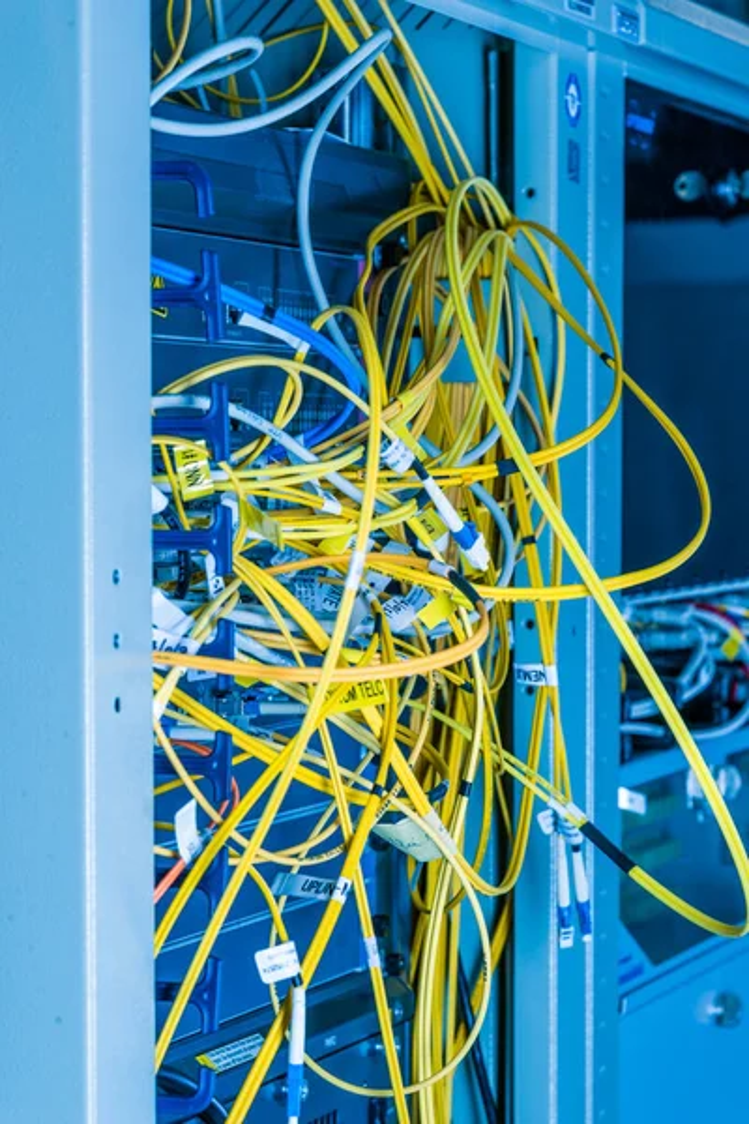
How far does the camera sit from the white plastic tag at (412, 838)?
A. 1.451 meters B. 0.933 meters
B.
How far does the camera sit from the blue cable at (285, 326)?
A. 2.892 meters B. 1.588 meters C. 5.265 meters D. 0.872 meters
D.
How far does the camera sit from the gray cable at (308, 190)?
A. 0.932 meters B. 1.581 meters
A.
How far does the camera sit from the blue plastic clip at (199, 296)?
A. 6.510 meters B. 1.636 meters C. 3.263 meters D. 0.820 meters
D.
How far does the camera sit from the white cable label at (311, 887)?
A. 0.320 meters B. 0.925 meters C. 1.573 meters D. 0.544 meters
B.
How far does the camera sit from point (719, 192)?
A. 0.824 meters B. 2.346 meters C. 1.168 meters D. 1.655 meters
C.
